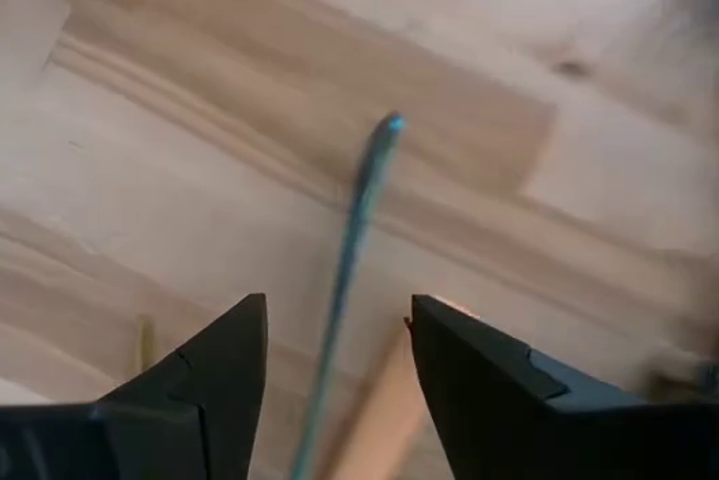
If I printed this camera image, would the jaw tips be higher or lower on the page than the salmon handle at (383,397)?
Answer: higher
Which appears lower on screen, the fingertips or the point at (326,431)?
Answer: the point at (326,431)
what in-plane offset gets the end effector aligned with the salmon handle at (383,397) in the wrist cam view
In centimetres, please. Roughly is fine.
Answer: 2 cm to the right / 5 cm down
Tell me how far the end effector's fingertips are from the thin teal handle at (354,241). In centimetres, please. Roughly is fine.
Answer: about 5 cm
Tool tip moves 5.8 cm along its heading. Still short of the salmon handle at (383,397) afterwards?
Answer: nope
